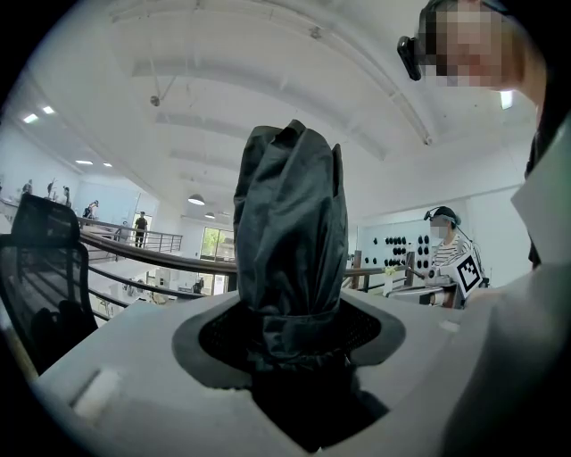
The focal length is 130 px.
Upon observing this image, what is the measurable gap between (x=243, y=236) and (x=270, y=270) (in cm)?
3.1

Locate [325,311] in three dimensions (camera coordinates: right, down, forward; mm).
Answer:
(28, 65, 87)

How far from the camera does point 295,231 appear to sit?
0.288 ft

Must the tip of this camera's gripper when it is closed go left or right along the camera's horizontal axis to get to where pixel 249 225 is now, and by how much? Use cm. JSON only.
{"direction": "left", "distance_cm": 3.5}

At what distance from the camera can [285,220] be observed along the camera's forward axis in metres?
0.089

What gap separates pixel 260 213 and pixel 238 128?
3874mm

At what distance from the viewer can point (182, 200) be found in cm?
543.4

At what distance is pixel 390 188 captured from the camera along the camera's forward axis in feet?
9.033

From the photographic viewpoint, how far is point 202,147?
334.9 centimetres

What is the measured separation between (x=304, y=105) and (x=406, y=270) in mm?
3621

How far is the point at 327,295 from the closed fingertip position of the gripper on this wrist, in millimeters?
30

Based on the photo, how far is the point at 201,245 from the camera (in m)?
6.399

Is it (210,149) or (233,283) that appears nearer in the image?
(233,283)

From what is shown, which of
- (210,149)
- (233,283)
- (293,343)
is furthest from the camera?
(210,149)

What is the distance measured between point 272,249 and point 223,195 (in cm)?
655.1

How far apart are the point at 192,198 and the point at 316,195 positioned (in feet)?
15.102

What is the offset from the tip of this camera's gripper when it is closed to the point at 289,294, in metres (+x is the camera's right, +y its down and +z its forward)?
(-0.007, -0.004, -0.023)

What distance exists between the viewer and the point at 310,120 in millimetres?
2450

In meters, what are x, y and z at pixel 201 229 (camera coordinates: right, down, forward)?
(-4.604, 0.318, 6.433)

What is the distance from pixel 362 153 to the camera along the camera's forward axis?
9.740 ft

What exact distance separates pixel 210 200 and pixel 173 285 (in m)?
5.134

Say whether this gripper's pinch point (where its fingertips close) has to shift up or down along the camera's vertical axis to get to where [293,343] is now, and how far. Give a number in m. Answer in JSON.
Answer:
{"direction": "down", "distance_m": 0.035}

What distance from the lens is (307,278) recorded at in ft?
0.290

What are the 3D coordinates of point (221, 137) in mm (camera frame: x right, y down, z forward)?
(-1778, -2317, 3048)

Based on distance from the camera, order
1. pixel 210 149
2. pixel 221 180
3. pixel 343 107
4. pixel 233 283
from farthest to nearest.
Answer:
pixel 221 180 → pixel 210 149 → pixel 343 107 → pixel 233 283

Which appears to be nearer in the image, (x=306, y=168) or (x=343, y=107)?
(x=306, y=168)
